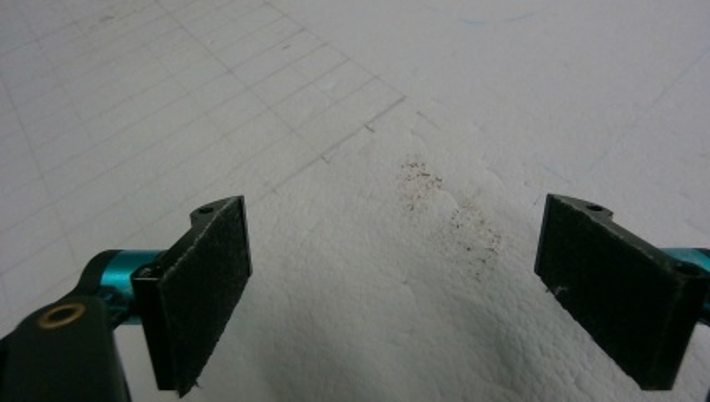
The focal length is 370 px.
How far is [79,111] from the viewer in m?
0.179

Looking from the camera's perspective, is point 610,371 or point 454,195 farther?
point 454,195

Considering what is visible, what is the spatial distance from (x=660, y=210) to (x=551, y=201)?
0.210ft

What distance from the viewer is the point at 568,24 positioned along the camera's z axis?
0.179 meters

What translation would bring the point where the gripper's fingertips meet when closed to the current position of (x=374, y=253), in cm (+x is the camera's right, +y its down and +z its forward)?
(-0.2, 1.1, 1.0)

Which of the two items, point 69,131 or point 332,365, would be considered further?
point 69,131

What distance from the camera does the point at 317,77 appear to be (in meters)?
0.175

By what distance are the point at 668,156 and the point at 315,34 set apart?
167 millimetres

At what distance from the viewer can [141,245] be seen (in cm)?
13.2

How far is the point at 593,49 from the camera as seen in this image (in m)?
0.168

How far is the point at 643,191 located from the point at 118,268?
6.22 inches

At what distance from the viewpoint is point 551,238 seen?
89 millimetres

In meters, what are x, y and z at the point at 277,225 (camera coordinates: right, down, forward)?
(-0.028, 0.009, 0.132)

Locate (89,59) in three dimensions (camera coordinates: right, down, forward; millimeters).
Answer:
(-149, -79, 203)

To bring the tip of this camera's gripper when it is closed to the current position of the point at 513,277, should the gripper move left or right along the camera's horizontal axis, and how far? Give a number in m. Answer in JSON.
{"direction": "right", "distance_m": 0.041}

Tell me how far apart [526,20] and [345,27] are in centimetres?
9.3

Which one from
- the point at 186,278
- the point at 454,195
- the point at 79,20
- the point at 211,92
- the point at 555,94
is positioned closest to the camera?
the point at 186,278

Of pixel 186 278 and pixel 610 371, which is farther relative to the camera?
pixel 610 371

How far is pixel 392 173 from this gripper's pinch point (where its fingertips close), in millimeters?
33

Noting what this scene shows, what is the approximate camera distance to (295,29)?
19.9cm

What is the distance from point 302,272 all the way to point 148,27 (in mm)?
190

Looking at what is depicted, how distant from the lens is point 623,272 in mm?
69

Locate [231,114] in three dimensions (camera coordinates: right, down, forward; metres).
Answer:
(-0.056, -0.039, 0.167)

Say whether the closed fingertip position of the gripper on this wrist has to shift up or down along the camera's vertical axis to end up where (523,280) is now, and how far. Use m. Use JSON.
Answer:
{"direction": "down", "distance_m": 0.018}

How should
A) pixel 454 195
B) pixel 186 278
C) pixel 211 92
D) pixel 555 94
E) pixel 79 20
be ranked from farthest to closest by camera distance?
1. pixel 79 20
2. pixel 211 92
3. pixel 555 94
4. pixel 454 195
5. pixel 186 278

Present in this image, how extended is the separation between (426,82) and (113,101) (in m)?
0.154

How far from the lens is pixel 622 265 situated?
2.72 inches
